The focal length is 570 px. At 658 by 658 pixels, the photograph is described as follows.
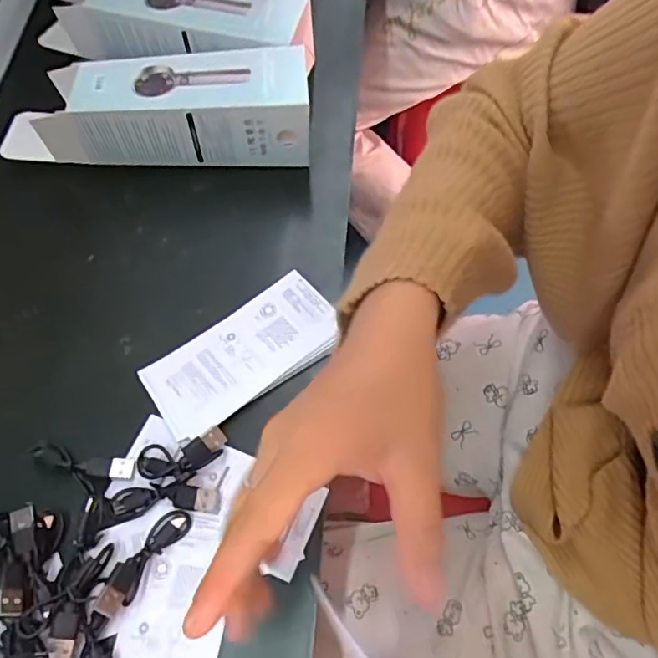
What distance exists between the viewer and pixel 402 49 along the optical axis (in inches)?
33.53

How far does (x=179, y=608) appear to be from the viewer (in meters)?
0.29

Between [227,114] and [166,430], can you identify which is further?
[227,114]

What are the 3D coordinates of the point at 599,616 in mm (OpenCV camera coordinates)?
(182, 195, 375)

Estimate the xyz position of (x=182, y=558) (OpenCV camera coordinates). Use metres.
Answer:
(-0.081, 0.128, 0.307)

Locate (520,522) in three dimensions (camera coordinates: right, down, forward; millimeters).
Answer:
(141, 143, 414)

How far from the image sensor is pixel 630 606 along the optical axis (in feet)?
1.19

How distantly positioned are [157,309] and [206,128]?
129 millimetres

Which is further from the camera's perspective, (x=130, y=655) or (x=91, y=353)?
(x=91, y=353)

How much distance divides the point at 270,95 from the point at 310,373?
18.8 centimetres

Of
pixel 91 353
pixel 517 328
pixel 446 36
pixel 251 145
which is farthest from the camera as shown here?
pixel 446 36

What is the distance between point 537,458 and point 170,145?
35.1cm

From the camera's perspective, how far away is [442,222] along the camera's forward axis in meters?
0.29

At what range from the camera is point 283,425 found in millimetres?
229

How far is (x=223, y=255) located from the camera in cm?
39.4

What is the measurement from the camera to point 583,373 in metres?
0.41

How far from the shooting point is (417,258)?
0.899ft

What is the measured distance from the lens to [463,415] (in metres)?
0.49

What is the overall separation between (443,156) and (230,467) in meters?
0.22

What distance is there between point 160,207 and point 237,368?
0.15 metres

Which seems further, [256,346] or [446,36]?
[446,36]

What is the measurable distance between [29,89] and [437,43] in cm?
58.5

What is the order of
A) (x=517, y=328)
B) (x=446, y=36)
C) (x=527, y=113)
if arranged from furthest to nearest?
1. (x=446, y=36)
2. (x=517, y=328)
3. (x=527, y=113)
